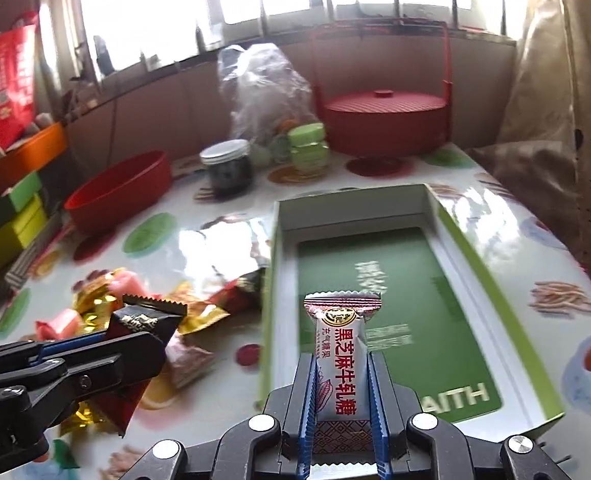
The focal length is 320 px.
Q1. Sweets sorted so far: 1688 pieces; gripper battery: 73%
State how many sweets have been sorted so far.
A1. 1688 pieces

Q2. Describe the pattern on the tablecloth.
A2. It is white with scattered colourful pictures, including round green and red shapes.

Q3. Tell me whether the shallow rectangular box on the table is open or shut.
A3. Open

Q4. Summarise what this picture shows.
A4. A gripper holds a wrapped sweet over an open green and white box on a patterned table, with more wrapped sweets, jars and red containers around it.

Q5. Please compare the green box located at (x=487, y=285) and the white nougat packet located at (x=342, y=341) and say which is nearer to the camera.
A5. the white nougat packet

